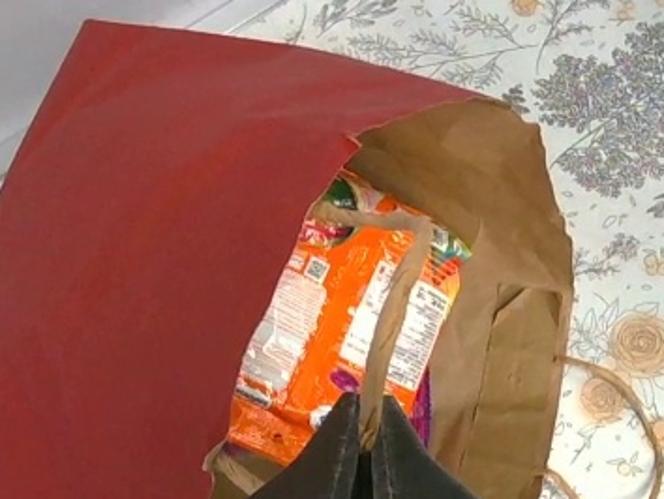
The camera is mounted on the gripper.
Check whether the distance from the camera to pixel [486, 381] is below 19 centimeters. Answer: nope
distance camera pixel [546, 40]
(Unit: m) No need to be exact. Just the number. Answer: 0.50
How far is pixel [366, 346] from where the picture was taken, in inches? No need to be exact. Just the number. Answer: 16
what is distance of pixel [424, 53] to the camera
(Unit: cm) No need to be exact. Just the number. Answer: 51
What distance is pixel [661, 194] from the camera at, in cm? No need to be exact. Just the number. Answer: 46
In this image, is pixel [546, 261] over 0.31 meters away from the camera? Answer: yep
